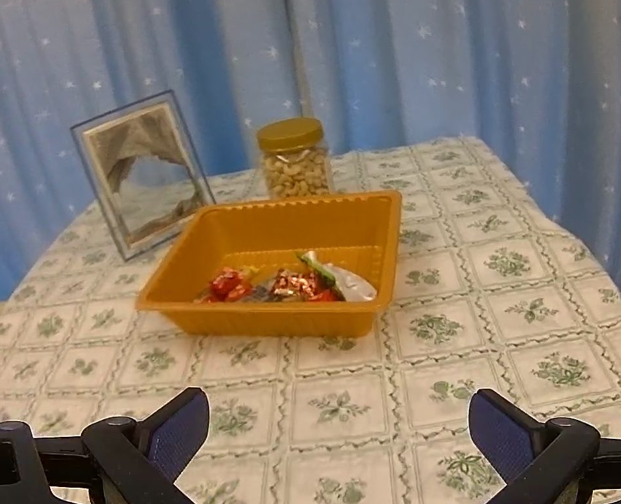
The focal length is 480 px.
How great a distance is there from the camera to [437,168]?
799 millimetres

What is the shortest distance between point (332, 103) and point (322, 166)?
305mm

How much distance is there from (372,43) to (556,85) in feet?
1.347

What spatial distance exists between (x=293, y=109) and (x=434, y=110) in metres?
0.278

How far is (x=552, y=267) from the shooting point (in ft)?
1.687

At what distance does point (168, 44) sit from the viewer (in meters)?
0.888

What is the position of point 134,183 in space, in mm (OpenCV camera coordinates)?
(-266, -105, 703)

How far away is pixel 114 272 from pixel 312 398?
1.366 feet

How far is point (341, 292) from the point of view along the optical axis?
511 millimetres

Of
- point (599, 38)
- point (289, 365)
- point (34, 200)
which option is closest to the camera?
point (289, 365)

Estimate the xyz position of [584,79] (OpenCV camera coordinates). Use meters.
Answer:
(0.571, -0.375, 0.869)

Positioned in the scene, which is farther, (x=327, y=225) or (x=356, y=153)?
(x=356, y=153)

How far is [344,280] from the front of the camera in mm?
533

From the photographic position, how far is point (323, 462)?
0.366 m

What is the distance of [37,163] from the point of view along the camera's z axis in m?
1.014

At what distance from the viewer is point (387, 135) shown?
98.6 cm

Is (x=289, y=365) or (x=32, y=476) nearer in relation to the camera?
(x=32, y=476)
